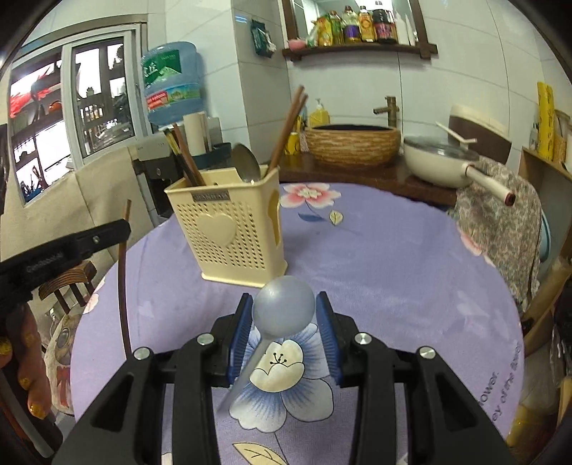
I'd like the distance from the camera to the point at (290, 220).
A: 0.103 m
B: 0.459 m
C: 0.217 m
B: 0.459 m
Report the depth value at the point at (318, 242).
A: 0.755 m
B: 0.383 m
B: 0.383 m
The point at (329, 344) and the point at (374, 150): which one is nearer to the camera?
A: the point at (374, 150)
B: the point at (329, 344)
B: the point at (329, 344)
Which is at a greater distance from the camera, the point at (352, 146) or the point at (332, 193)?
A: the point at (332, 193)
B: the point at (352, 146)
B: the point at (352, 146)
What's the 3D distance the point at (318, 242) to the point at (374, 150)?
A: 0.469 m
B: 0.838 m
A: 0.469 m
